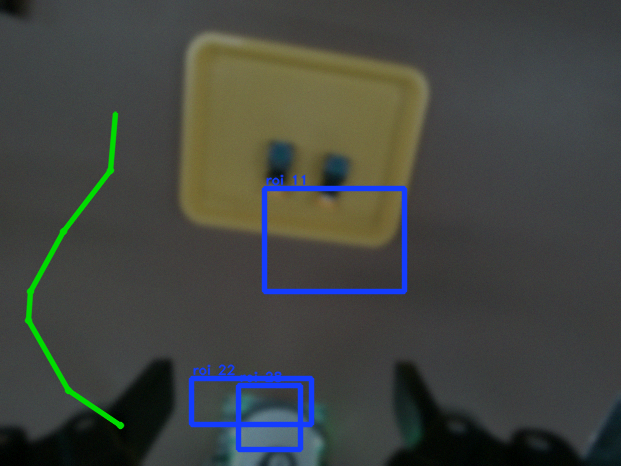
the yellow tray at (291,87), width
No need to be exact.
334 mm or so.
